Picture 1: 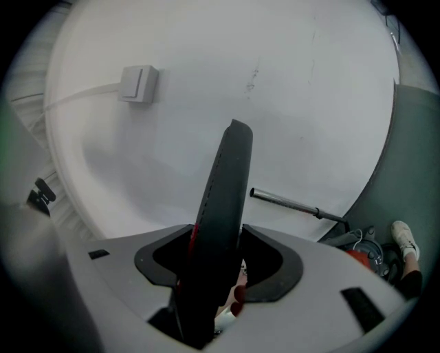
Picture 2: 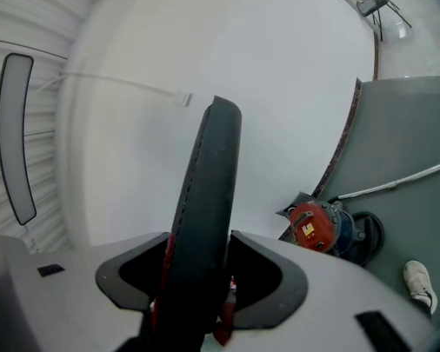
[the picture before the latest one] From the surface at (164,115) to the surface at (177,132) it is 0.059 metres.
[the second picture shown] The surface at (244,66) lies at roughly 0.689 metres from the camera.
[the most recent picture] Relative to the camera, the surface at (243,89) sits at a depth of 0.743 metres.
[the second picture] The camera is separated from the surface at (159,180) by 0.934 metres.
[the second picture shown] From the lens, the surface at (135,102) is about 0.713 metres away.
